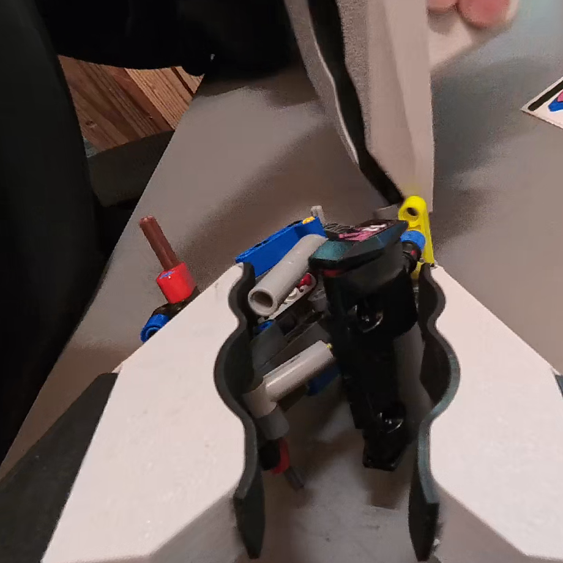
the brick model seen at (341, 326) distance from viewpoint:
12 cm.
pixel (370, 40) camera distance:
13 cm.
farthest of pixel (485, 77) and pixel (413, 95):
Pixel (485, 77).
camera-nearest of pixel (185, 40) and pixel (68, 74):
Pixel (185, 40).
distance camera to pixel (439, 128):
25 cm.
